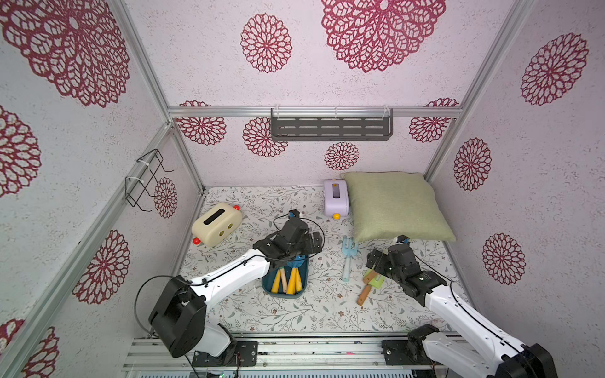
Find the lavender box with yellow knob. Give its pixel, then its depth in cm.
(336, 199), 106.6 cm
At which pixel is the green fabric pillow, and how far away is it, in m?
(403, 204), 0.990 m
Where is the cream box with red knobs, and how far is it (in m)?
(215, 225), 0.967 m
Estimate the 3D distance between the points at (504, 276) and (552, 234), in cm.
22.0
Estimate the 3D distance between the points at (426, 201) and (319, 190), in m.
0.503
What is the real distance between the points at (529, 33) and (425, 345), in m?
0.958
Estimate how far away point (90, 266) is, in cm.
62.7
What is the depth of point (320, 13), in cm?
72.5
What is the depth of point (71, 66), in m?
0.568
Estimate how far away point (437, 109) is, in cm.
96.4
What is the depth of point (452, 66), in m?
0.847
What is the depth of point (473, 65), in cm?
84.6
